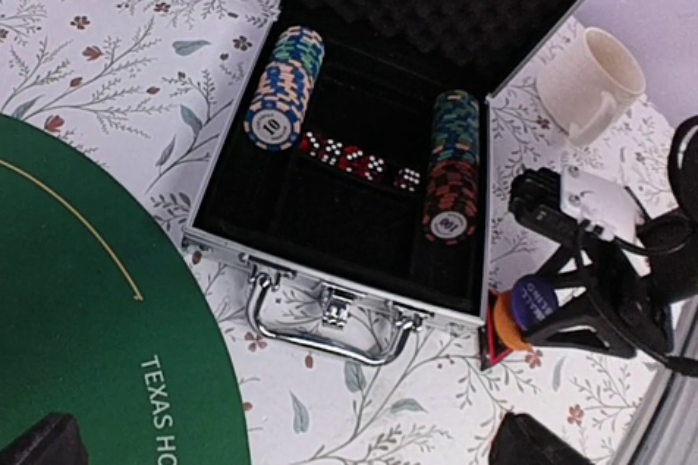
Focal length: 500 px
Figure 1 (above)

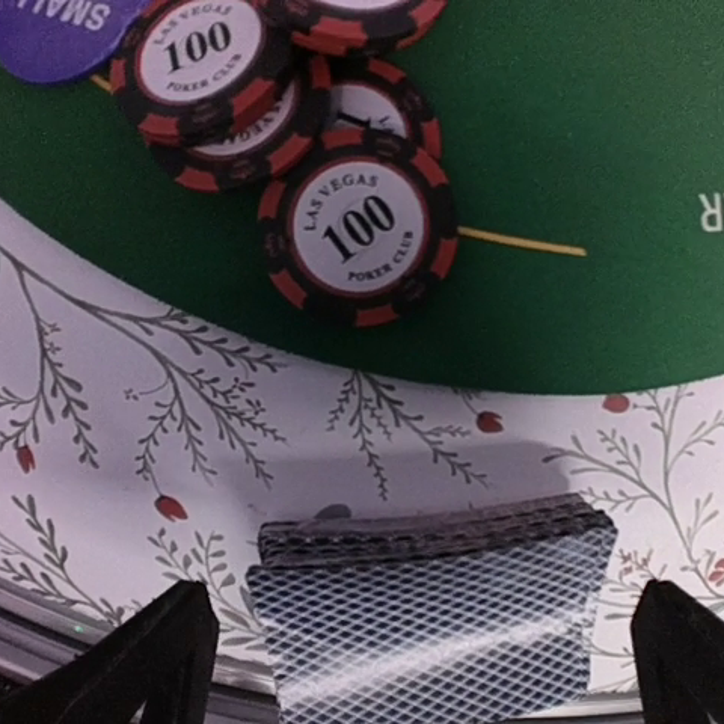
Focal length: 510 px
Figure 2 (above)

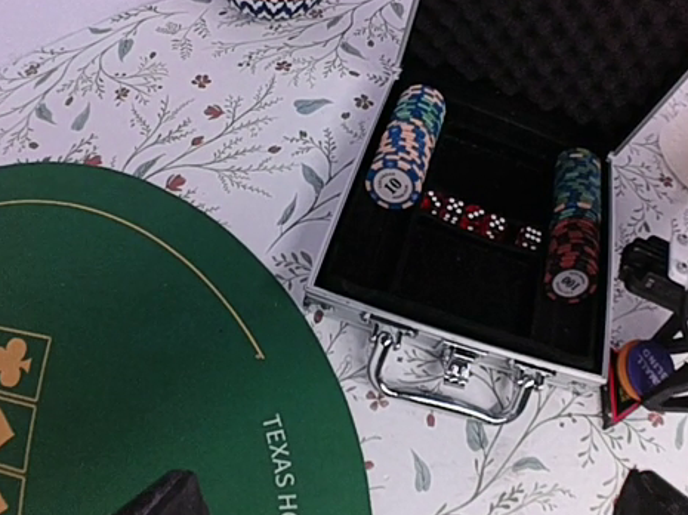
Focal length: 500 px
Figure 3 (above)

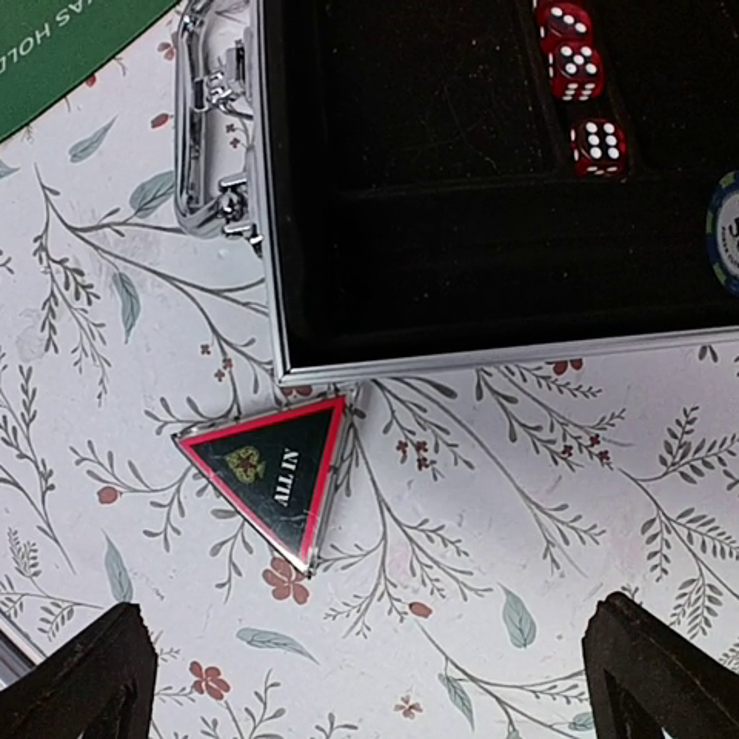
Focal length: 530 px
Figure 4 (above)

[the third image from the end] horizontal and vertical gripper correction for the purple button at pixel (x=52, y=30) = left: 8.3 cm, up: 11.9 cm
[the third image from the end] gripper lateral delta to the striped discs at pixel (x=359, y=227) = left: 1.3 cm
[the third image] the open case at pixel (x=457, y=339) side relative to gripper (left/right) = right
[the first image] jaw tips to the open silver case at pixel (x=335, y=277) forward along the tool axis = 18.3 cm
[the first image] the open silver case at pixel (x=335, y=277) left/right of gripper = right
